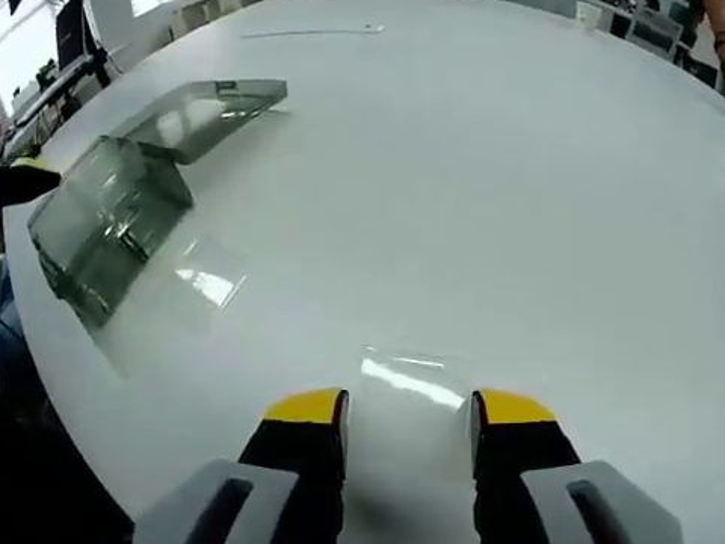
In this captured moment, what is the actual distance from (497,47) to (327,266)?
0.414 meters

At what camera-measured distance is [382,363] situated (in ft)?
0.433

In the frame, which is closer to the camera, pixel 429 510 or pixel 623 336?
pixel 429 510

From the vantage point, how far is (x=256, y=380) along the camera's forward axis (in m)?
0.133

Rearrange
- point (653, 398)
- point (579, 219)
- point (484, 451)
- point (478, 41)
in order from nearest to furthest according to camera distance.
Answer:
point (484, 451) → point (653, 398) → point (579, 219) → point (478, 41)

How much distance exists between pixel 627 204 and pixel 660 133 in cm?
19.4

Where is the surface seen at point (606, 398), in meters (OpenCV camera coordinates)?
(0.108, 0.060, 0.105)

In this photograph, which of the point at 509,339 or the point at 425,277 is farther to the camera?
the point at 425,277

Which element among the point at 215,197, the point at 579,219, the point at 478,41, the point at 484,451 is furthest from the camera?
the point at 478,41

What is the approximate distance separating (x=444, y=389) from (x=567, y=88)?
0.355 metres

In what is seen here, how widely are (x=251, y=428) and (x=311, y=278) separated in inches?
3.08

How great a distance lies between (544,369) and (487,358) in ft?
0.090

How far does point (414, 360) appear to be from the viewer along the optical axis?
0.430ft

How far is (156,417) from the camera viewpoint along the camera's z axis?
0.124 m

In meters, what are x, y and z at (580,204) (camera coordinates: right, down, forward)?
(0.140, -0.042, 0.168)

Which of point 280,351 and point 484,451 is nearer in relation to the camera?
point 484,451

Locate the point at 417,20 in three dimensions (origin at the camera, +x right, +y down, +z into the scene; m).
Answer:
(0.086, -0.449, 0.435)

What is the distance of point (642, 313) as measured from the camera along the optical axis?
0.402 ft

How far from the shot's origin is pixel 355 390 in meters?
0.127

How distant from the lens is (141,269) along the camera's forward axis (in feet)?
0.572

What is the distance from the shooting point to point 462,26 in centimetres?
41.1

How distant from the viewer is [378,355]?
13.4 centimetres

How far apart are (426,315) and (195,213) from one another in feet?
0.543
